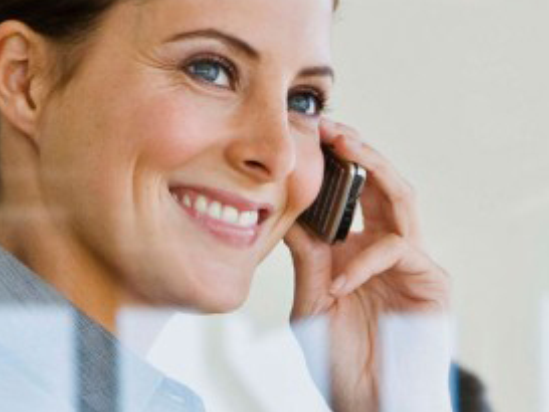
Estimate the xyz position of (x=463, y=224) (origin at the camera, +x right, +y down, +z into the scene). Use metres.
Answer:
(0.14, 0.01, 1.52)

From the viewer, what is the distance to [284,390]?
1479 mm

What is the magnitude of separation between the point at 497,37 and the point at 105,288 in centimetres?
36

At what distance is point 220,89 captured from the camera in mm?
1451

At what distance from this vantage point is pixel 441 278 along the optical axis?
4.94ft

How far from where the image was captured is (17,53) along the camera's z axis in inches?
57.6

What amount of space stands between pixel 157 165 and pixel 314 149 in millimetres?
123

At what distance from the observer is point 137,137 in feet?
4.71

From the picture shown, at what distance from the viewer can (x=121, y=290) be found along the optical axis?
144 centimetres

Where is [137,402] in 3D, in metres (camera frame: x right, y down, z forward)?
(-0.10, 0.14, 1.43)

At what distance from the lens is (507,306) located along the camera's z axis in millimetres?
1514

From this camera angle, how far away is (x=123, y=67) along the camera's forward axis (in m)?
1.44

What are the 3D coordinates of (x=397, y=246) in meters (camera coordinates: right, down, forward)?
(0.09, 0.03, 1.50)

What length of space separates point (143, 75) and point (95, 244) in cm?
12

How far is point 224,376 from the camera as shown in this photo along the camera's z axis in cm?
147

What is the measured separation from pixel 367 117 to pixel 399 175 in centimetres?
5
